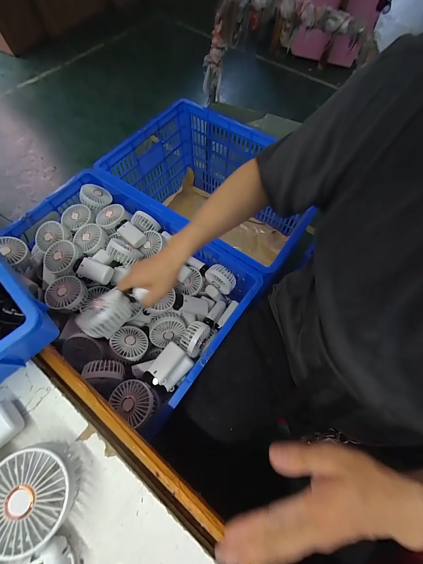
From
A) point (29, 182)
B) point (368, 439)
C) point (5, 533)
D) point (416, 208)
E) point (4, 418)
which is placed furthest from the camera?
point (29, 182)

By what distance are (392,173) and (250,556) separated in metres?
0.357

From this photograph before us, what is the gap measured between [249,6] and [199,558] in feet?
3.779

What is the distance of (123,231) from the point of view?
0.647 m

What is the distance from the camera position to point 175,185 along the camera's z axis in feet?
3.769

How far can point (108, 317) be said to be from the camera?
38.2 cm

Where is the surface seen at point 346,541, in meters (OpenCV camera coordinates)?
(0.115, 0.222, 0.201)

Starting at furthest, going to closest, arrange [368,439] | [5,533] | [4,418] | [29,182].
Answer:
[29,182] → [368,439] → [4,418] → [5,533]

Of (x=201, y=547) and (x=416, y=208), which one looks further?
(x=201, y=547)

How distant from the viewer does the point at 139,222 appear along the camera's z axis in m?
0.682

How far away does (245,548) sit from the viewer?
205 mm

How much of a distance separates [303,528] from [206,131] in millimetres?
1174

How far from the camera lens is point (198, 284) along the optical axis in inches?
25.60

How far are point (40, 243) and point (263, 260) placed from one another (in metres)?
0.881

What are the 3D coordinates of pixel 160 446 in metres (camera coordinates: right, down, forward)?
(-0.097, 0.316, 0.450)

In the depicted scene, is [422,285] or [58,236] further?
[58,236]

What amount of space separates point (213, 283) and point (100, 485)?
472 millimetres

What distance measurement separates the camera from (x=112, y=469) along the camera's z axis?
0.906 ft

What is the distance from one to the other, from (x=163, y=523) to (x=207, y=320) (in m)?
0.388

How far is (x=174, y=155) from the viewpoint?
1.038 metres

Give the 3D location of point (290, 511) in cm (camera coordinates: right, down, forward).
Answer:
(6.8, 19.8, 20.2)

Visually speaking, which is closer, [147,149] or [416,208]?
[416,208]

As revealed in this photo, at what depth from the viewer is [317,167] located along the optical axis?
0.268m
